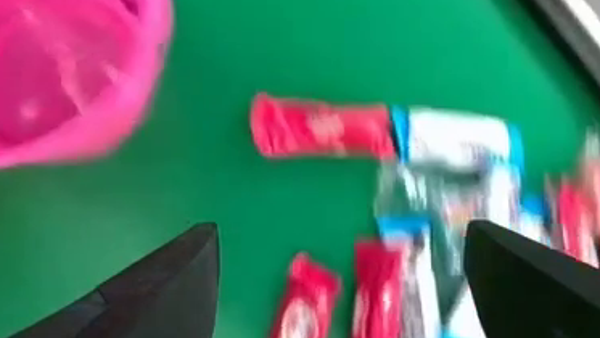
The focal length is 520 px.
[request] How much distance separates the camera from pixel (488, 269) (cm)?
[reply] 9.6 cm.
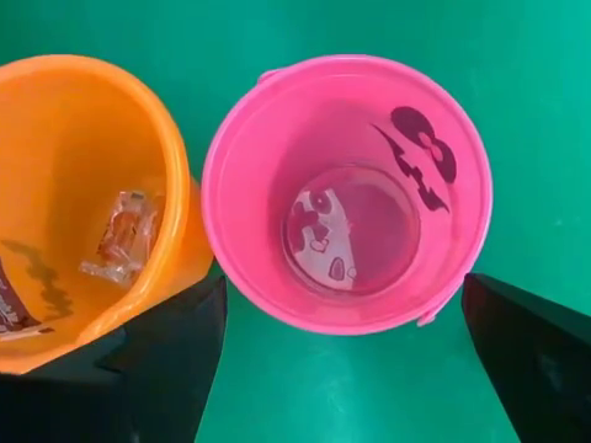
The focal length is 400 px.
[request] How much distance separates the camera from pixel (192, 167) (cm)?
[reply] 34.7 cm.
